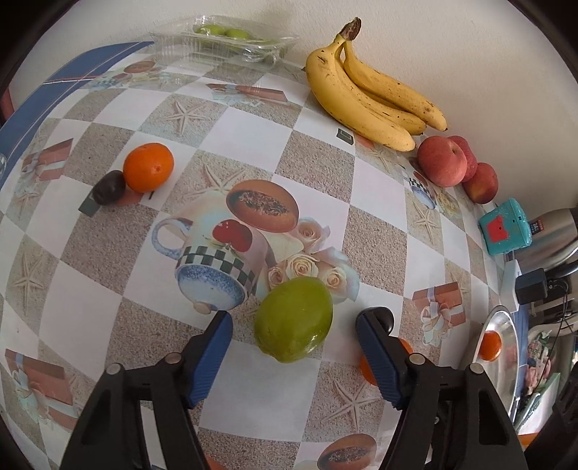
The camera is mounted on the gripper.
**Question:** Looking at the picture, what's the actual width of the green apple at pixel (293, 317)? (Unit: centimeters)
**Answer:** 4.8

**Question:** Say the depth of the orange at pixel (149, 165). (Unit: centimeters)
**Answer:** 10.8

